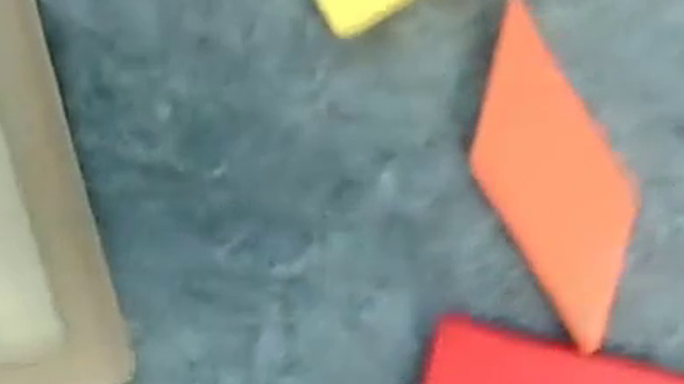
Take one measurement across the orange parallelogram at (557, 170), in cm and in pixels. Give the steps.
Physical span: about 2.7 cm
Edge pixels: (494, 210), (608, 139)
Span in pixels = sqrt((608 - 494)^2 + (210 - 139)^2) = 134 px
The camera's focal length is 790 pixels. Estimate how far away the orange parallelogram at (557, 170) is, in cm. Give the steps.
Distance = focal length * physical span / span in pixels = 790 * 2.7 / 134 = 15.9 cm
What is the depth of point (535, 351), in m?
0.170
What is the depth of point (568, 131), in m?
0.162
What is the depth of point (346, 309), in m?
0.178
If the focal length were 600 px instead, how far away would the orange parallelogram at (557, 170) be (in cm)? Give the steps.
Distance = focal length * physical span / span in pixels = 600 * 2.7 / 134 = 12.1 cm
